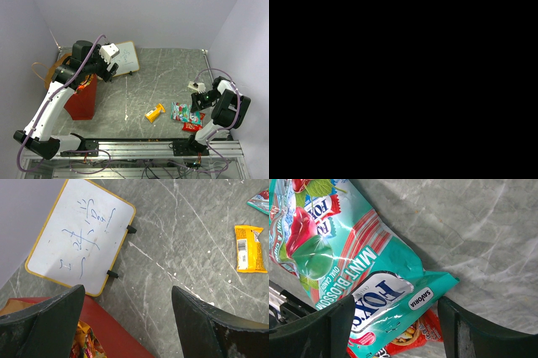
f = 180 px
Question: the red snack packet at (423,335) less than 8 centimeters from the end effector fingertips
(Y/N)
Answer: Y

